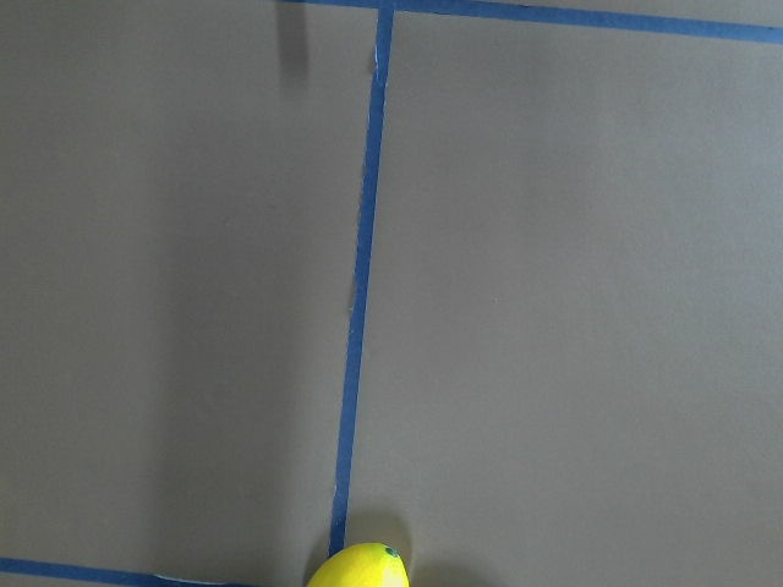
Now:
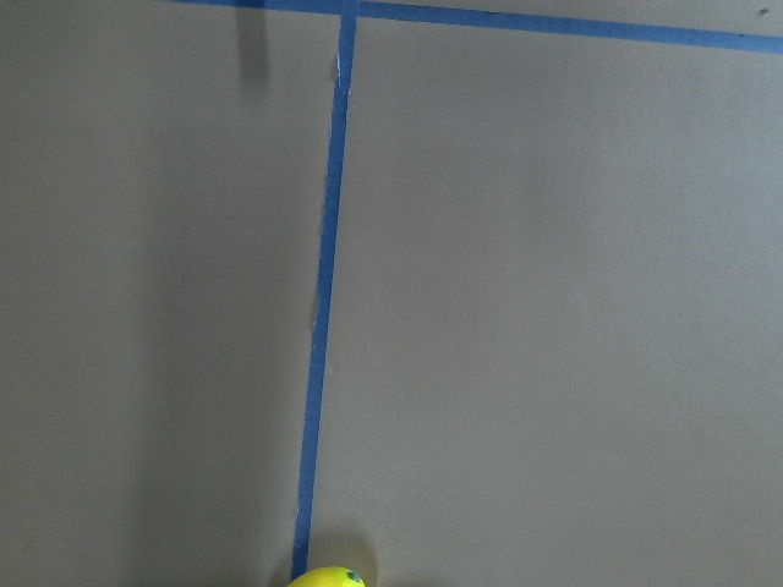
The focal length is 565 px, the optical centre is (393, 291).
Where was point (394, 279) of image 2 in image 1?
[429, 266]
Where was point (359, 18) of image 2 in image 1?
[396, 12]
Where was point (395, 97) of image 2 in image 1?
[431, 89]
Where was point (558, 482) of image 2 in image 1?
[587, 463]
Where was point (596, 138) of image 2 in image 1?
[627, 129]
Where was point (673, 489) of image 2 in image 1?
[699, 471]
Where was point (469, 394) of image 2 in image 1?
[501, 378]
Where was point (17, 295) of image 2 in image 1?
[65, 281]
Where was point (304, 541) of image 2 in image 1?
[341, 518]
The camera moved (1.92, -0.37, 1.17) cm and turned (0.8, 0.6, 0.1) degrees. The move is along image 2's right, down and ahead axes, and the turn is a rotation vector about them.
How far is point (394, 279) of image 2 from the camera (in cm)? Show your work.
Same point in image 1: (429, 266)
Lens distortion: small
Without the rotation = (429, 266) rotated by (-0.8, -0.6, -0.1) degrees = (423, 274)
Parallax in x = 423 - 394 = 29 px
Pixels from centre = 423 - 393 = 30 px
Depth = (focal length × move right - pixels from centre × move ahead) / parallax = (565 × 1.92 - 30 × 1.17) / 29 = (1084.8 - 35.1) / 29 = 1049.7 / 29 = 36.2 cm
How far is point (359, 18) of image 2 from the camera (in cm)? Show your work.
Same point in image 1: (396, 12)
Lens distortion: small
Without the rotation = (396, 12) rotated by (-0.8, -0.6, -0.1) degrees = (390, 22)
Parallax in x = 390 - 359 = 31 px
Pixels from centre = 390 - 393 = -3 px
Depth = (focal length × move right - pixels from centre × move ahead) / parallax = (565 × 1.92 - (-3) × 1.17) / 31 = (1084.8 - (-3.51)) / 31 = 1088.31 / 31 = 35.1 cm
